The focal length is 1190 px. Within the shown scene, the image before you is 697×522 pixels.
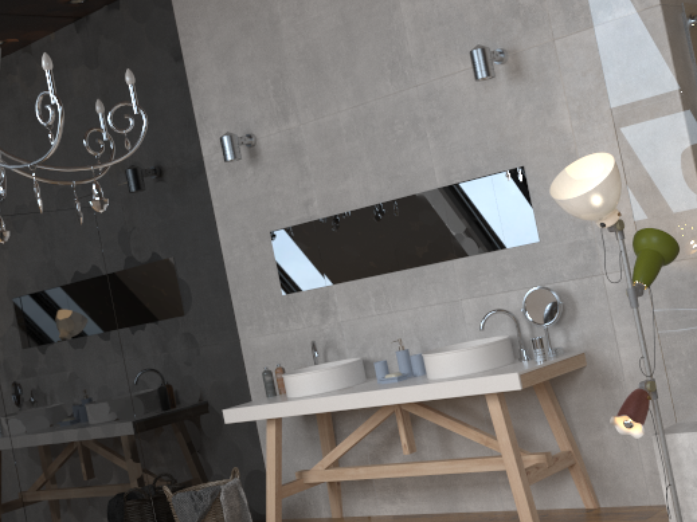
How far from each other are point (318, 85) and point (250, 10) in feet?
2.24

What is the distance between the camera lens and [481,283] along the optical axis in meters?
6.00

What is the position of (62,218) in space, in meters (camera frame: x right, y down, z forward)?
(-1.53, -0.23, 6.55)

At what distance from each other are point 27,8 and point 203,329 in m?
2.05

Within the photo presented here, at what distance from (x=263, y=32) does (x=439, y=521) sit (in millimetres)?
2894

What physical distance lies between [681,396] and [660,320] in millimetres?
312

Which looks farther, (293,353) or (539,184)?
(293,353)

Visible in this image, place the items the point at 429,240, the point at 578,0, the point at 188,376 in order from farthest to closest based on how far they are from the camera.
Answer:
the point at 188,376 > the point at 429,240 > the point at 578,0

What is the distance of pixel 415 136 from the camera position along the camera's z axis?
618 centimetres

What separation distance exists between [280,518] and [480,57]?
8.92ft

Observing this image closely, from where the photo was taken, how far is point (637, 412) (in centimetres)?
417

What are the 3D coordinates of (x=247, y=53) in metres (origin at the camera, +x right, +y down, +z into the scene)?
(-0.58, -1.21, 6.95)

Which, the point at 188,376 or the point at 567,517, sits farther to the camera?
the point at 188,376

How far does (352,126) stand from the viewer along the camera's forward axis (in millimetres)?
6467

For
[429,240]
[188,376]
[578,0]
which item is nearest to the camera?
[578,0]

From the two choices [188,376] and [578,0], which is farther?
[188,376]

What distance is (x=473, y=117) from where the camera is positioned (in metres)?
5.91

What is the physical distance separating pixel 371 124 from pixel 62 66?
176 centimetres

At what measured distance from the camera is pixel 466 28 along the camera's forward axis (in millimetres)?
5871

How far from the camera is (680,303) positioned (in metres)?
4.57

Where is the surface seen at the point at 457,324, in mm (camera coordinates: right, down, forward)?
(563, 326, 6142)

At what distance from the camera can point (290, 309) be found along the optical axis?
6.96 meters

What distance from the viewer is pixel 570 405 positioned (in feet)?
18.8
